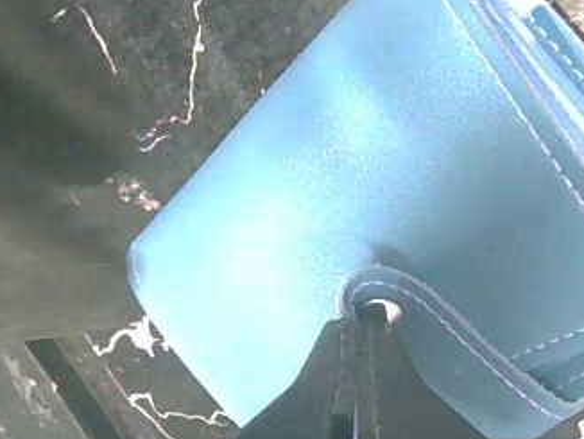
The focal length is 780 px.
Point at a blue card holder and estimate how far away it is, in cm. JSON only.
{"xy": [445, 178], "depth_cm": 13.3}
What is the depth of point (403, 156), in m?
0.136
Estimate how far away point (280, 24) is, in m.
0.154
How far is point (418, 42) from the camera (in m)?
0.128
